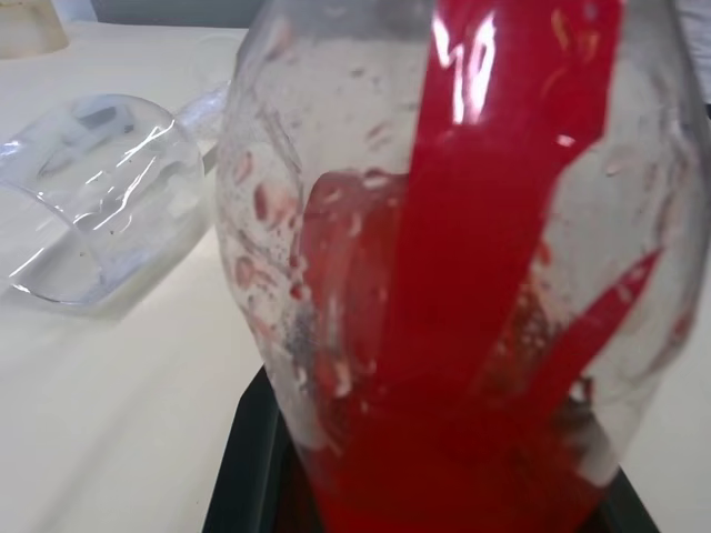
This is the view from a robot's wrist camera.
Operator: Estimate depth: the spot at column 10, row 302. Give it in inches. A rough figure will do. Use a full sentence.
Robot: The depth of the spot at column 10, row 302 is 7 in.
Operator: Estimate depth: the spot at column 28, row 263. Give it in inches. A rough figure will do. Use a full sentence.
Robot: The depth of the spot at column 28, row 263 is 8 in.
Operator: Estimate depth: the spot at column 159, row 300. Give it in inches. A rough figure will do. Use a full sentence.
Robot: The depth of the spot at column 159, row 300 is 7 in.
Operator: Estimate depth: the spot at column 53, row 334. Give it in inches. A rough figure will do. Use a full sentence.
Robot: The depth of the spot at column 53, row 334 is 7 in.
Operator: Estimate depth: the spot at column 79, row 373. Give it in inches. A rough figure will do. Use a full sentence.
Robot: The depth of the spot at column 79, row 373 is 6 in.
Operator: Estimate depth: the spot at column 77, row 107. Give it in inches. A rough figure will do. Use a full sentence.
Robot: The depth of the spot at column 77, row 107 is 7 in.
